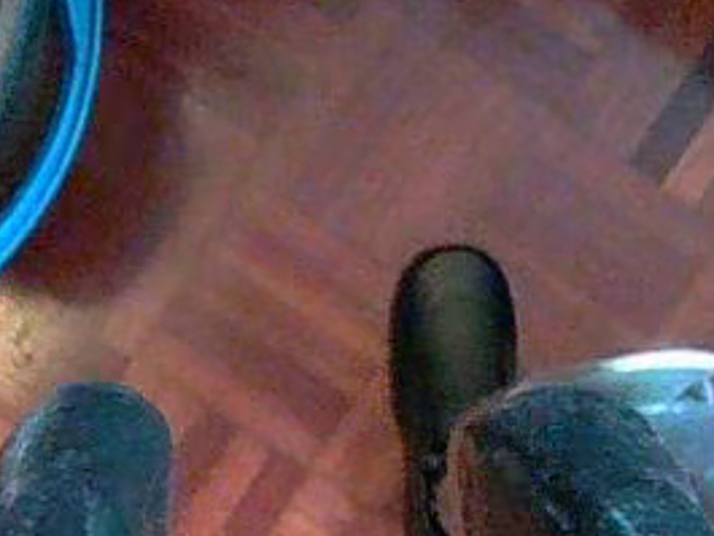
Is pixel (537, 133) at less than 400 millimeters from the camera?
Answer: nope
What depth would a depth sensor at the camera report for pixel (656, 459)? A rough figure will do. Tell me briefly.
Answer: Looking through the camera, pixel (656, 459) is about 84 millimeters away.
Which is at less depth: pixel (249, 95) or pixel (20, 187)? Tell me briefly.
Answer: In the depth comparison of pixel (249, 95) and pixel (20, 187), the closer one is pixel (20, 187).
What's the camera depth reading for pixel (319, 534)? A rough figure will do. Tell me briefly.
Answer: In camera coordinates, pixel (319, 534) has a depth of 646 millimeters.
